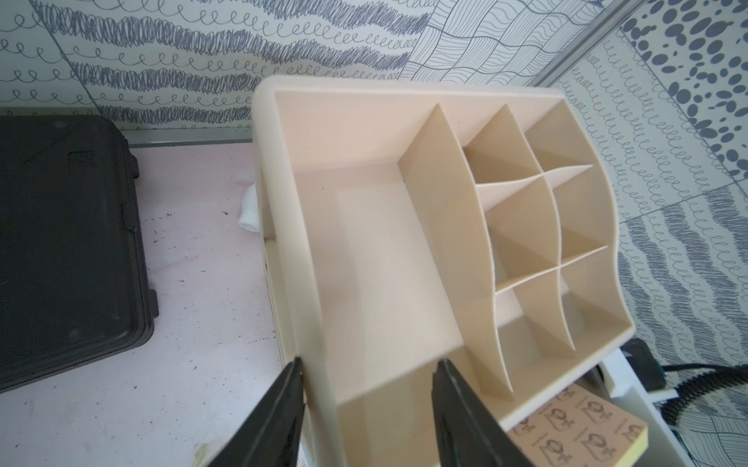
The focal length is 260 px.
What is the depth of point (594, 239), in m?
0.186
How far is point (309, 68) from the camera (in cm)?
37.3
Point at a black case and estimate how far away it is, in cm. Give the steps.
Position in the image: (79, 308)
Edges: (78, 115), (78, 365)
Size in pixels = 365 - 115 = 250 px
Real size ~ 22.8 cm
Depth = focal length * real size / size in pixels = 260 * 22.8 / 250 = 23.7 cm
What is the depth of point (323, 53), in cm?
36.1
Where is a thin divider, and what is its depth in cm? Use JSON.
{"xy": [434, 169], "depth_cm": 15.9}
